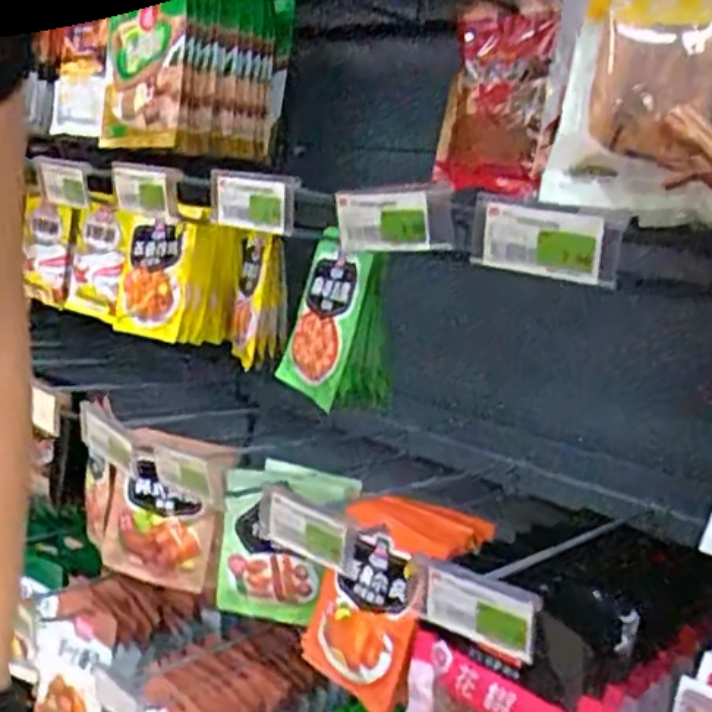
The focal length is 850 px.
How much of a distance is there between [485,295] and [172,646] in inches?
22.18

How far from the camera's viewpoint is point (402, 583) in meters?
0.72

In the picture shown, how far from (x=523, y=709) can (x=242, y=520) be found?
0.35 meters

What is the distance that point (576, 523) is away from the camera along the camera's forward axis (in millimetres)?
824

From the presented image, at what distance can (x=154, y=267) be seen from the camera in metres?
0.94

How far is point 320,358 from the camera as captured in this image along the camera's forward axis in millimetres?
764

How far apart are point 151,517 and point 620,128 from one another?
0.61 metres

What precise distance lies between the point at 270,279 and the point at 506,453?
0.30 meters

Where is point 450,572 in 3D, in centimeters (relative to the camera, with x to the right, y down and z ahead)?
(6.4, 14.5, 56.9)

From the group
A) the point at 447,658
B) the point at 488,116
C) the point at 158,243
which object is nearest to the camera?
the point at 447,658

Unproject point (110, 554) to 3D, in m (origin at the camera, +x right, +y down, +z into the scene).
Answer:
(-0.265, 0.214, 0.912)

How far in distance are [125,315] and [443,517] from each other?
0.46m

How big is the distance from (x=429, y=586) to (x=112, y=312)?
0.59 m

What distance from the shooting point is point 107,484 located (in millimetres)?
931

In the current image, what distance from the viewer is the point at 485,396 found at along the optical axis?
2.956 ft

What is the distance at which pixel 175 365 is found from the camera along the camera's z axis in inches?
44.89

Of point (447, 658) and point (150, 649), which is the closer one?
point (447, 658)

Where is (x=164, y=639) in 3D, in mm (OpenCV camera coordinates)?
(-233, 345, 1030)

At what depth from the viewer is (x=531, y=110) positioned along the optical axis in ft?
2.59

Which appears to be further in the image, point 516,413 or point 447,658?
point 516,413

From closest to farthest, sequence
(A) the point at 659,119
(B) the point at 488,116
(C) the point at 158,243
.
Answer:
(A) the point at 659,119 < (B) the point at 488,116 < (C) the point at 158,243

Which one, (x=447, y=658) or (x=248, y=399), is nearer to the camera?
(x=447, y=658)

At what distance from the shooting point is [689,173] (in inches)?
19.47
